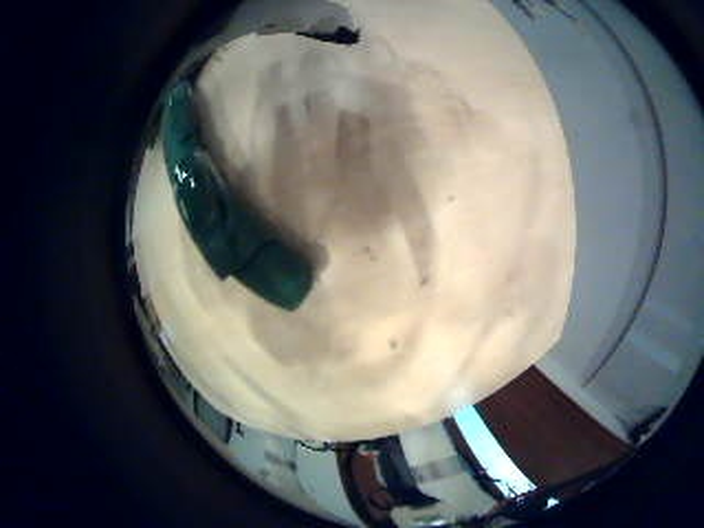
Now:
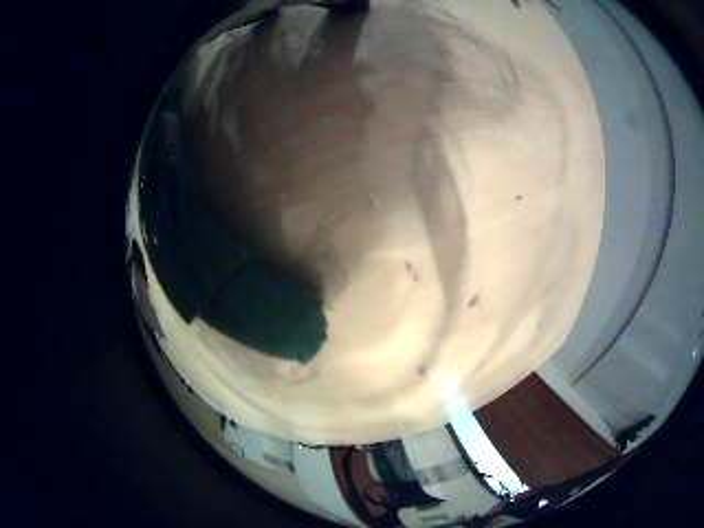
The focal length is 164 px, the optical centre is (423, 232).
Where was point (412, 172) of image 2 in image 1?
[360, 197]
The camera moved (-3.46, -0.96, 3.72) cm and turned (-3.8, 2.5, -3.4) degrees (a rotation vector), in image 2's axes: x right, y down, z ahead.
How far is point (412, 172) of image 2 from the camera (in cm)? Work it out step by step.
Same point in image 1: (360, 197)
Lens distortion: small
Corrected for the turn = (360, 197) rotated by (3.8, -2.5, 3.4) degrees = (353, 181)
Parallax in x = 353 − 412 = -59 px
Pixels from centre = 353 − 423 = -70 px
Depth = (focal length × move right − pixels from centre × move ahead) ÷ parallax = (164 × (-3.46) − (-70) × 3.72) ÷ (-59) = (-567.44 − (-260.4)) ÷ (-59) = -307.04 ÷ (-59) = 5.2 cm
